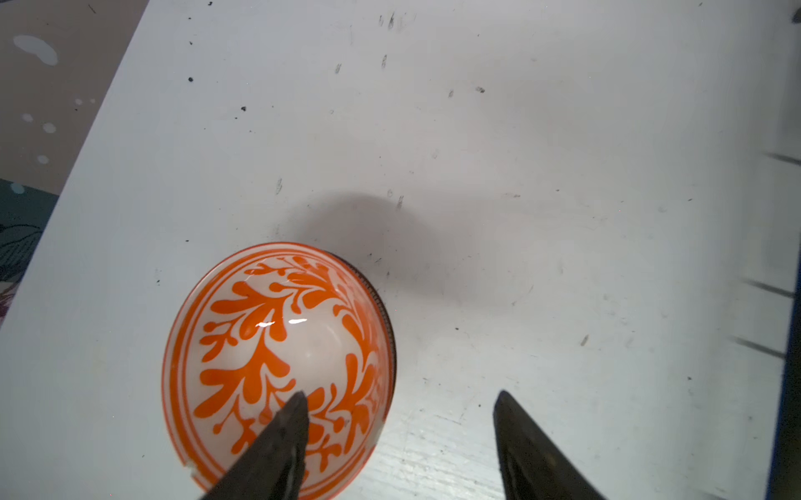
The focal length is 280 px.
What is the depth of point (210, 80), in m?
0.247
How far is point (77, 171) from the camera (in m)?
0.242
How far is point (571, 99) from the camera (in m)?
0.221
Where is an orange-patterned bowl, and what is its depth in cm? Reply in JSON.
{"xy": [282, 327], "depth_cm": 19.0}
